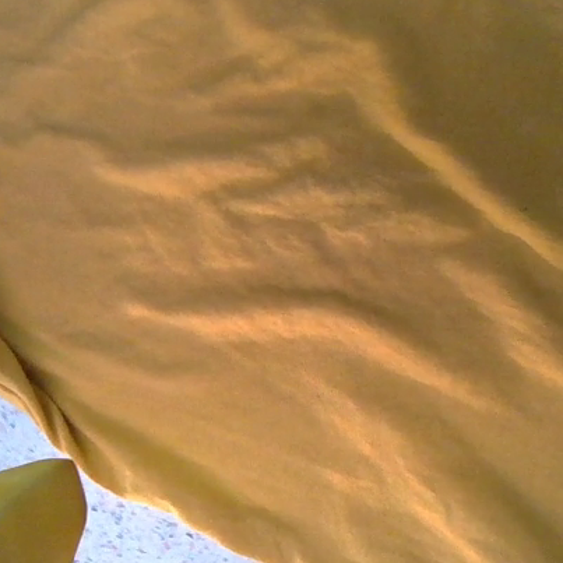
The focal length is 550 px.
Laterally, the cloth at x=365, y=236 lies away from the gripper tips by 0.012 m right.
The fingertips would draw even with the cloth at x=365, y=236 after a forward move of 0.091 m.
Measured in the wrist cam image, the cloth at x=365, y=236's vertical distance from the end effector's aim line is 0.010 m up.
